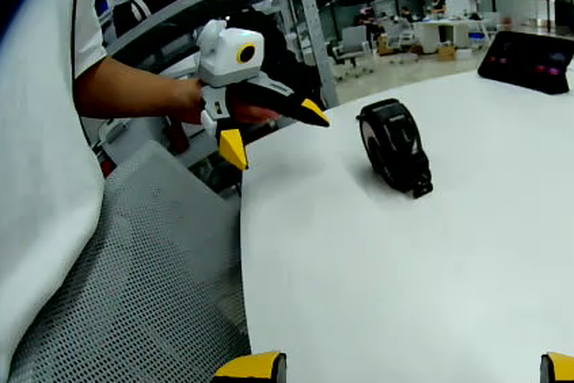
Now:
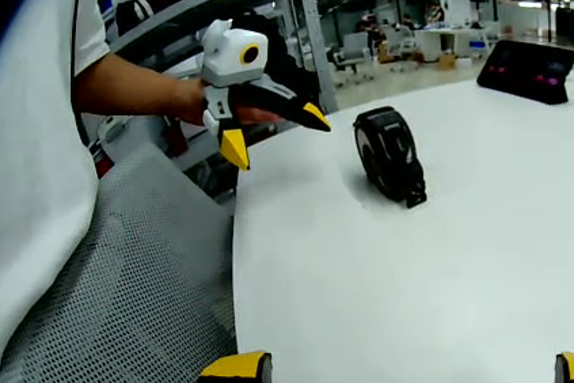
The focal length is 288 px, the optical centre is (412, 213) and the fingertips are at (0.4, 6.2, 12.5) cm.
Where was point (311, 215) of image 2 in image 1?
[314, 209]
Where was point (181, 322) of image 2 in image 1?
[188, 319]
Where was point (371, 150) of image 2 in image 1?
[376, 141]
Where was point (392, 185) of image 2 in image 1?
[398, 176]
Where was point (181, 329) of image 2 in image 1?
[188, 326]
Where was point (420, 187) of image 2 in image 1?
[426, 177]
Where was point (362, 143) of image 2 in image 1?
[368, 135]
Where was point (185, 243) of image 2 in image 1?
[191, 240]
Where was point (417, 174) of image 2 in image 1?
[422, 165]
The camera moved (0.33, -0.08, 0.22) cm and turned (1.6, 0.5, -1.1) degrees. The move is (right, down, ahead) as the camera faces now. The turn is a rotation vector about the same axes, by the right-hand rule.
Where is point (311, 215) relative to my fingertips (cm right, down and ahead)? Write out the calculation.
In image 1: (314, 209)
Lens distortion: small
With the camera's turn undone = (314, 209) rotated by (-1.6, -0.5, 1.1) degrees = (311, 215)
Disparity in x = 311 - 311 = 0 px, too small to triangulate
Depth ≈ 30.3 cm
Right of the camera ≈ -11.1 cm
Down from the camera ≈ 0.2 cm
From the fingertips = (right, down, depth) - fingertips = (-11.1, 0.2, 30.3) - (0.4, 6.2, 12.5) = (-11.5, -6.0, 17.8) cm
Between the fingers? no
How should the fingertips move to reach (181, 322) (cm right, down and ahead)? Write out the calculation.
In image 1: (188, 319)
Lens distortion: too large to triangulate
Depth ≈ 16.8 cm
Right of the camera ≈ -19.1 cm
Down from the camera ≈ 9.0 cm
From the fingertips = (right, down, depth) - fingertips = (-19.1, 9.0, 16.8) - (0.4, 6.2, 12.5) = (-19.5, 2.8, 4.3) cm
Between the fingers? no
